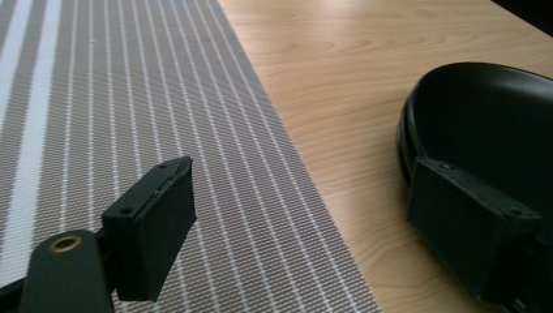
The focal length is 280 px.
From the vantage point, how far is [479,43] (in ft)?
1.22

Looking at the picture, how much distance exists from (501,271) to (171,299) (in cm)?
12.6

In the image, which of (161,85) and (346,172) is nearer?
(346,172)

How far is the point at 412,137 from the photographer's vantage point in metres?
0.17

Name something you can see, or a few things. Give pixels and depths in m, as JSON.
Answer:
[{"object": "pan", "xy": [483, 124], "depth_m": 0.219}, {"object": "mat", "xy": [163, 118], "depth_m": 0.198}]

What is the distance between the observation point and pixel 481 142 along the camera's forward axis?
0.694ft

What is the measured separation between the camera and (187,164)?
9.4cm

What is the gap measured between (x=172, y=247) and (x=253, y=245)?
0.07 metres

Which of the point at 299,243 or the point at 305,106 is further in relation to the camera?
the point at 305,106

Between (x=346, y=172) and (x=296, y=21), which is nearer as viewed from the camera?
(x=346, y=172)

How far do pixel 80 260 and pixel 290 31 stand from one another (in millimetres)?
298

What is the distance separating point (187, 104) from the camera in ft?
0.69

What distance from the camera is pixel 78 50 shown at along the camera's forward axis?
22.7 cm

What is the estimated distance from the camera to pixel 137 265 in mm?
67

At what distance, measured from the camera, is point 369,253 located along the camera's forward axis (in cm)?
16.2

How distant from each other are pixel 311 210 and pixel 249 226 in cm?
3.9

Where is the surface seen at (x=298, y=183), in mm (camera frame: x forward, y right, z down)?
(183, 14, 17)

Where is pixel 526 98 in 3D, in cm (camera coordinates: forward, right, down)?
(22.9, 20.3, -4.8)
